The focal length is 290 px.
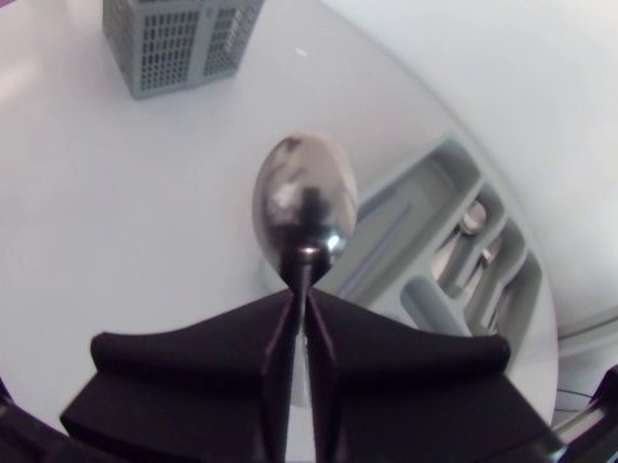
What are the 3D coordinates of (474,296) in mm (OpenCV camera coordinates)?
(219, 88, 338)

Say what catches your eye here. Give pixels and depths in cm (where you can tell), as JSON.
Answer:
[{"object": "basket", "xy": [182, 39], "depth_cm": 22.1}, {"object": "tray", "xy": [458, 245], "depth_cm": 36.5}, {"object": "spoon", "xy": [304, 199]}]

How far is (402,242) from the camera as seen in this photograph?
323 mm

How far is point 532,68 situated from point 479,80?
130 mm

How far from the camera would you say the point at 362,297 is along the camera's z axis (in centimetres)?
26.0

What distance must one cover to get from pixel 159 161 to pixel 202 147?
47mm

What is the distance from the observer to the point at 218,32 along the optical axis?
0.244m

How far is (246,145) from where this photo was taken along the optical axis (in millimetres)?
293

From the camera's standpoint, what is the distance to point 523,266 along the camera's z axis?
1.221ft

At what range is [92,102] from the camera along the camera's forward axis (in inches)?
9.19

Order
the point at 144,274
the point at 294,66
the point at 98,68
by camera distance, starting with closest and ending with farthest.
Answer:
the point at 144,274, the point at 98,68, the point at 294,66

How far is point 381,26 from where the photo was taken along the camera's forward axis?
1.797 feet

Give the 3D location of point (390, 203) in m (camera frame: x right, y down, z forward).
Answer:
(0.100, -0.033, 0.347)

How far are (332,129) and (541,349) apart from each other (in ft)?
1.736

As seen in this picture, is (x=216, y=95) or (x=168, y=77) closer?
(x=168, y=77)

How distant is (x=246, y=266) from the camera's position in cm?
24.2

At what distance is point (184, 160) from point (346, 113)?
0.785ft

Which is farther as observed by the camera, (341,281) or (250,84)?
(250,84)
